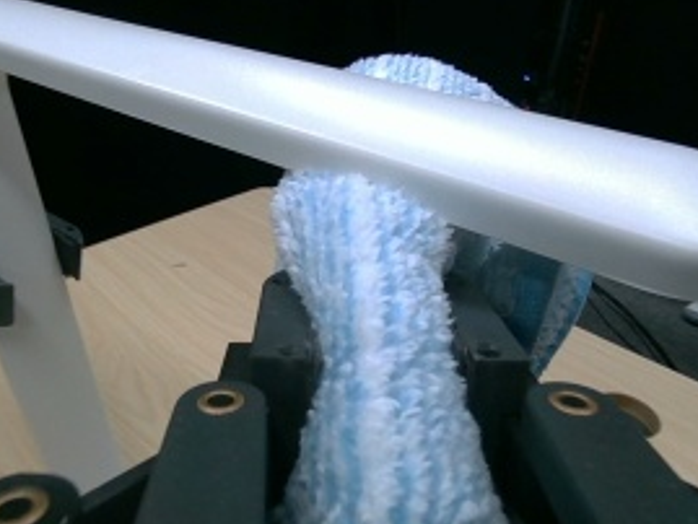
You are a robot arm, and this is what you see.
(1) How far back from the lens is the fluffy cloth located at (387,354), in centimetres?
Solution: 7.5 centimetres.
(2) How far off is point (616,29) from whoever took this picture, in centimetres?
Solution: 189.4 centimetres.
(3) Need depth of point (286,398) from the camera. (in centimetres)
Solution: 7.5 centimetres.
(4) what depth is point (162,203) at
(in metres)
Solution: 1.417 metres.
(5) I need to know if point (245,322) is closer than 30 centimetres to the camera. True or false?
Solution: False.
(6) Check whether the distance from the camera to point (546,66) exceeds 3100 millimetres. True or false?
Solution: False.
